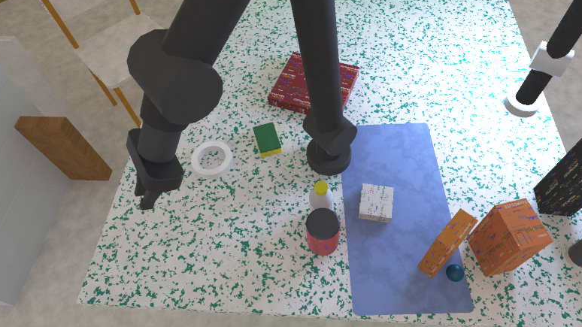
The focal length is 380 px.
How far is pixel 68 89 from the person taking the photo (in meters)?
2.558

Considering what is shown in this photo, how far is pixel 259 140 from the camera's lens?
41.57 inches

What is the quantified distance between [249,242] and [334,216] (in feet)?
0.754

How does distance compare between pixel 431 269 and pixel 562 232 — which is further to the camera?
pixel 562 232

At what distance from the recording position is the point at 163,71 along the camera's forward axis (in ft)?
1.577

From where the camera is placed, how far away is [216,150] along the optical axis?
3.551 feet

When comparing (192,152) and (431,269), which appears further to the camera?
(192,152)

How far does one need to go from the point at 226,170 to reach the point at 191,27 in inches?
23.15

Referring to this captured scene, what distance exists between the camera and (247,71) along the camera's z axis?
1.244 metres

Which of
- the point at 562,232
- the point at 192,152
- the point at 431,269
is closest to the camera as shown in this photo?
the point at 431,269

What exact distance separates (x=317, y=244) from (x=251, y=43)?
0.780m

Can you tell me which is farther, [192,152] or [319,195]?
[192,152]

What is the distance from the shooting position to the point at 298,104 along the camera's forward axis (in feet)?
3.642

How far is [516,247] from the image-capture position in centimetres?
70.9

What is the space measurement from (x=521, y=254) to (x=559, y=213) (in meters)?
0.265

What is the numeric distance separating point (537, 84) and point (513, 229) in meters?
0.483

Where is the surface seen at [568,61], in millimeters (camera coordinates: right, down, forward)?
(668, -246, 904)

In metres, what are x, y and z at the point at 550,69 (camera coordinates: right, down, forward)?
(0.641, -0.233, 0.932)

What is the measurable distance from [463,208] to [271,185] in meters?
0.486

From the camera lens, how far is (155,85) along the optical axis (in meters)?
0.485

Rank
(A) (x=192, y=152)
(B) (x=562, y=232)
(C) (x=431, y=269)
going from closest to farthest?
(C) (x=431, y=269) < (B) (x=562, y=232) < (A) (x=192, y=152)

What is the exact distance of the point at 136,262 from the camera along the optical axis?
3.033 feet

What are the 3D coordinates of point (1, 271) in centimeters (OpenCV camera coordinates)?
(-127.2, 47.4, 173.4)
